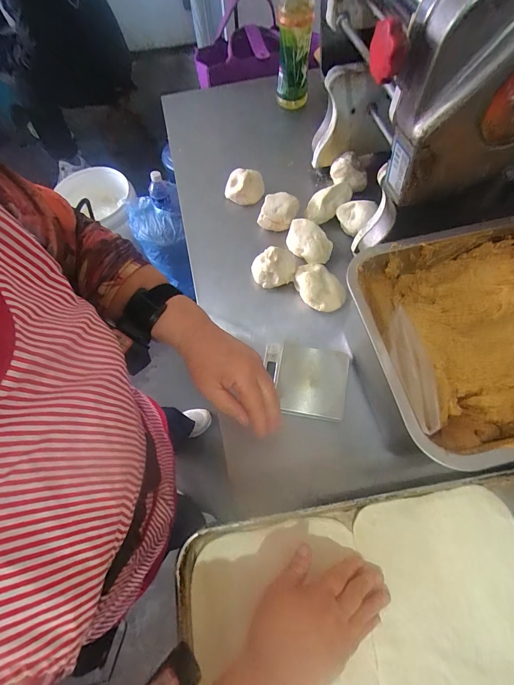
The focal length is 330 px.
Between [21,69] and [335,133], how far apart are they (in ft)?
5.22

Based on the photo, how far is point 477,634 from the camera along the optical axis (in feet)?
1.11

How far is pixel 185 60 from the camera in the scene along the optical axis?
1898 millimetres

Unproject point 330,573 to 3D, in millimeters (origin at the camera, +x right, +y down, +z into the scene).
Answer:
(77, 239, 342)

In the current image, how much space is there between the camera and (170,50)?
6.525 feet

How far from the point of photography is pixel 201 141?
769 mm

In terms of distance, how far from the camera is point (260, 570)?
0.37m

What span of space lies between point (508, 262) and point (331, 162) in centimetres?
37.4

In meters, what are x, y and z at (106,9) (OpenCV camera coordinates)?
(-0.624, -1.380, 1.364)

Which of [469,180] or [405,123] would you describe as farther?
[469,180]

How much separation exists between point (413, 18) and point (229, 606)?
2.036 feet

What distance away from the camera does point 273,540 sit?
0.39 m

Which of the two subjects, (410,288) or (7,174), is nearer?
(7,174)

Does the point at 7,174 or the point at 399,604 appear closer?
the point at 7,174

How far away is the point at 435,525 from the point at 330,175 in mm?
605

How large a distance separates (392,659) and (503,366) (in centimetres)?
35.5

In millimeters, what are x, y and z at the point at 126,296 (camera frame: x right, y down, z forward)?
(-140, -49, 353)

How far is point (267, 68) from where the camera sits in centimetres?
80.6

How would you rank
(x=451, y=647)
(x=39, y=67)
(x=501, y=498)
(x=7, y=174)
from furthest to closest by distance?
1. (x=39, y=67)
2. (x=501, y=498)
3. (x=451, y=647)
4. (x=7, y=174)

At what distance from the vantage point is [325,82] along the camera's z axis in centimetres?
51.1

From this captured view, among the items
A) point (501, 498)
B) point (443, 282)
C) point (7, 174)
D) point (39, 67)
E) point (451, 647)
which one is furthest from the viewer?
point (39, 67)

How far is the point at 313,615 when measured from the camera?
30.3 centimetres

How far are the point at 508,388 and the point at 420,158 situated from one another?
29.5 centimetres
